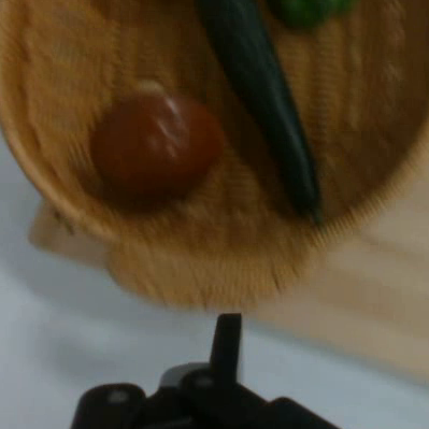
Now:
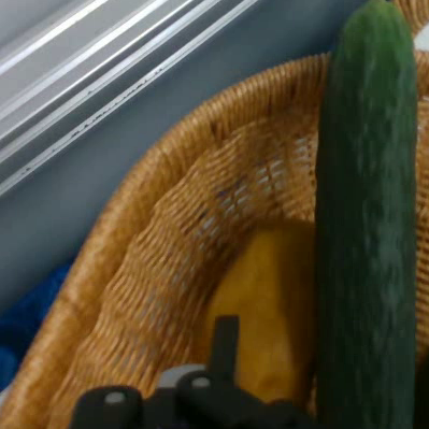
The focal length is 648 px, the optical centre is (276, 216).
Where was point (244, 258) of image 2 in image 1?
out of view
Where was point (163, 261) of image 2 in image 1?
out of view
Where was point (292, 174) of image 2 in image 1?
out of view
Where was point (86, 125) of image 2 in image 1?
out of view
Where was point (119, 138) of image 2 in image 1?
out of view
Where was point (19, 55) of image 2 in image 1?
out of view
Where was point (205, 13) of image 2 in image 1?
out of view
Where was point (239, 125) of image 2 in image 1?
out of view
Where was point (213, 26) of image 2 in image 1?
out of view
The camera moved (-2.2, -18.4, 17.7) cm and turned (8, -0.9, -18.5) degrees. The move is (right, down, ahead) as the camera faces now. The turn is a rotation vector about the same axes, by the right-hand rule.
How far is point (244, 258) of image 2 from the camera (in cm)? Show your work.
In image 1: out of view, so can't triangulate
Depth by eye ~ 27.8 cm
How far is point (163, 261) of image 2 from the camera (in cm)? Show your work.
In image 1: out of view, so can't triangulate
Depth by eye ~ 29.6 cm
